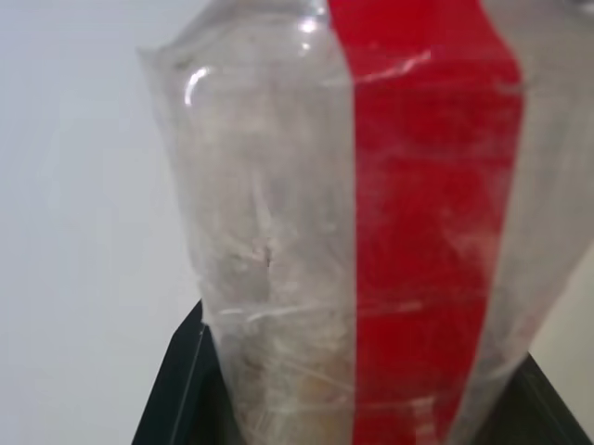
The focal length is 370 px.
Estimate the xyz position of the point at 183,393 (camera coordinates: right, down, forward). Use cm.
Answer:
(-1.9, 2.8, 5.9)

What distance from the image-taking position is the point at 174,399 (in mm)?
58

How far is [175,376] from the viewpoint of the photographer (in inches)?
2.45

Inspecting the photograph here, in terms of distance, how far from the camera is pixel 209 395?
0.062m

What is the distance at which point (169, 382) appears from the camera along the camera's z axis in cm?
6.1

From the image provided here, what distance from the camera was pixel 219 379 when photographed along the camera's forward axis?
0.209 feet

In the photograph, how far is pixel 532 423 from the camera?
0.063 meters

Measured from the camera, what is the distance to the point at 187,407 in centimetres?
5.7

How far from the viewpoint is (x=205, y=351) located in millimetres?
65

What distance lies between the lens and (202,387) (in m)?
0.061

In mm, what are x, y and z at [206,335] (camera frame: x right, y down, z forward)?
(-16, 20, 65)

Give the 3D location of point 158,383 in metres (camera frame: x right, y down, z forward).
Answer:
(-0.023, 0.027, 0.061)
